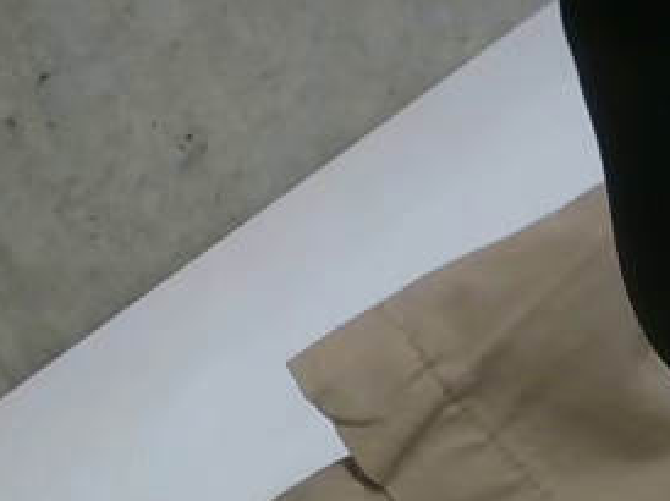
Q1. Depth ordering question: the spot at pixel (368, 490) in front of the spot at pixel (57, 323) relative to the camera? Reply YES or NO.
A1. YES

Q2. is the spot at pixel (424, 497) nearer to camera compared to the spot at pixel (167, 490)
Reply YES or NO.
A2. YES

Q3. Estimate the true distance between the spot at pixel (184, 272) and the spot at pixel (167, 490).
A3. 28.1 cm

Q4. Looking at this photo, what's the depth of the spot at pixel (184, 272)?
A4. 64.2 cm

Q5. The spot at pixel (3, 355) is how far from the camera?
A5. 59.4 cm

